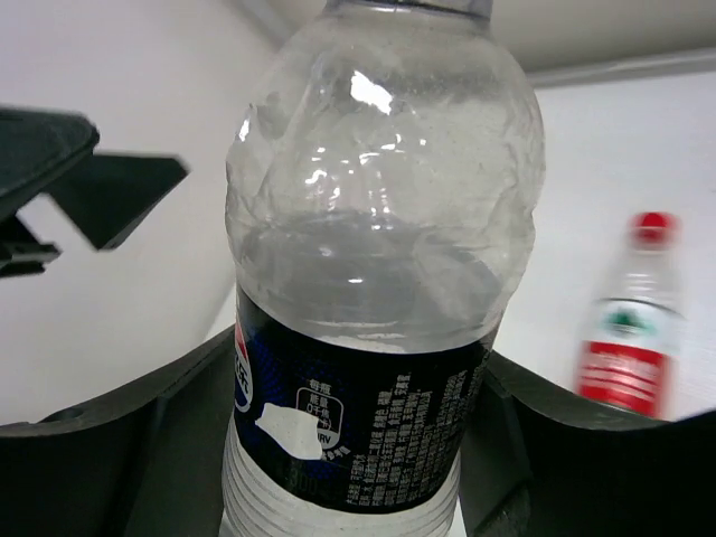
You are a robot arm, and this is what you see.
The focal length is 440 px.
Check whether the camera can see a dark blue label. (yes/no)
yes

